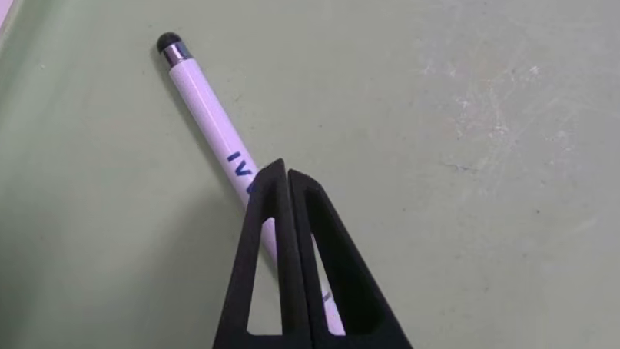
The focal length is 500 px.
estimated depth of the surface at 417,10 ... 6.5 inches.
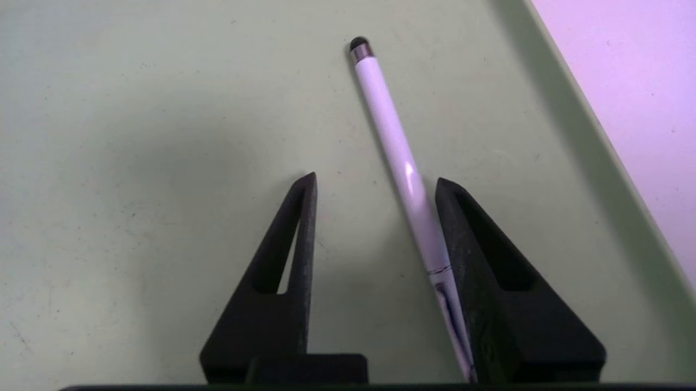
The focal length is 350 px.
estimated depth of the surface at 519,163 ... 5.3 inches.
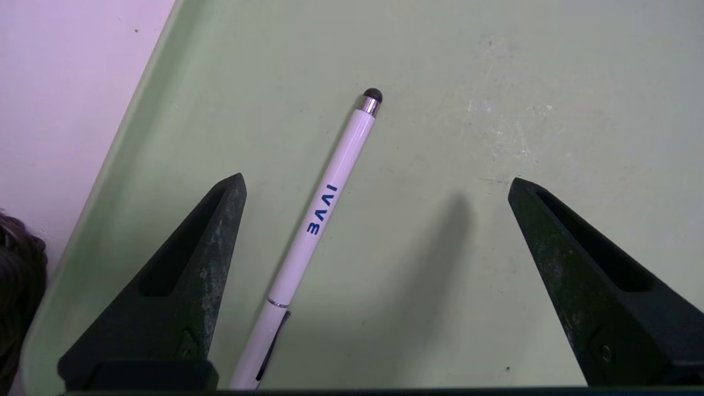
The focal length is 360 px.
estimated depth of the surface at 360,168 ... 5.8 inches.
